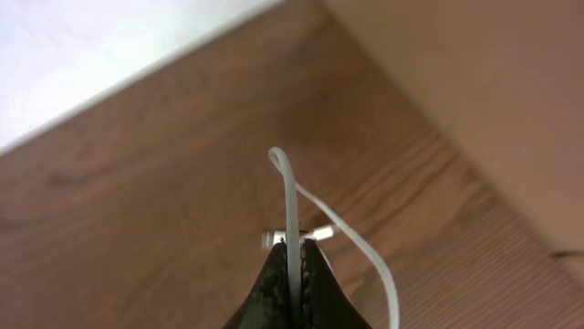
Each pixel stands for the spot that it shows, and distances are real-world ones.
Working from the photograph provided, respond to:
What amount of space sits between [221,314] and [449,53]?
1.004ft

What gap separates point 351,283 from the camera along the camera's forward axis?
27.1 centimetres

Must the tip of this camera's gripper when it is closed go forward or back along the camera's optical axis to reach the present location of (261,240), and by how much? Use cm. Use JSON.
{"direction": "forward", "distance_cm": 19.7}

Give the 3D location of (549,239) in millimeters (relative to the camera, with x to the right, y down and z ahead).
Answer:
(235, 69, 265)

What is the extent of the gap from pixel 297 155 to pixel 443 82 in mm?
156

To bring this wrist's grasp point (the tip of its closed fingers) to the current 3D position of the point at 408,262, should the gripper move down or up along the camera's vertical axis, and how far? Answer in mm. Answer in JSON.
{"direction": "down", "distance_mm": 57}

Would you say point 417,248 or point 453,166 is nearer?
point 417,248

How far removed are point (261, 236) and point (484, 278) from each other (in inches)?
8.14

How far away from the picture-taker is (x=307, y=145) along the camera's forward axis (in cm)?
32.2

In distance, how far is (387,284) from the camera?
268 mm

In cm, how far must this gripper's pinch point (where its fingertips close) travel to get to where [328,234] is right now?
20.0

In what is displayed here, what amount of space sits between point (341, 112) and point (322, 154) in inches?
2.16

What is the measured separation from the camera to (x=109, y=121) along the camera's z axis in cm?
35.5

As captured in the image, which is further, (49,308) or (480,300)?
(49,308)

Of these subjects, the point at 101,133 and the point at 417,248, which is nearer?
the point at 417,248

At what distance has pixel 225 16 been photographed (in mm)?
375

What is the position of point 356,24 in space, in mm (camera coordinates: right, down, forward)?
(79, -164, 348)

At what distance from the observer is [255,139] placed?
0.330 m

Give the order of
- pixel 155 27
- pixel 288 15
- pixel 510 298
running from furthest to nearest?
pixel 288 15 > pixel 155 27 > pixel 510 298

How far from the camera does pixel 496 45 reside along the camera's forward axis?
206mm

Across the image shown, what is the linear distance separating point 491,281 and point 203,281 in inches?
10.36

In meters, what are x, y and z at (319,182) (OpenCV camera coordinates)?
(0.032, 0.020, 0.306)

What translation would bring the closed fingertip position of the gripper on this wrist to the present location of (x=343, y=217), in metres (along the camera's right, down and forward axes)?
(0.054, 0.019, 0.197)

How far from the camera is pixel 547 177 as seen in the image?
0.229 m

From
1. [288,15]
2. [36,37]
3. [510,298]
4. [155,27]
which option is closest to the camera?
[510,298]

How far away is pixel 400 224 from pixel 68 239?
0.341 metres

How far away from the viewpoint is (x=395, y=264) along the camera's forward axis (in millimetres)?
274
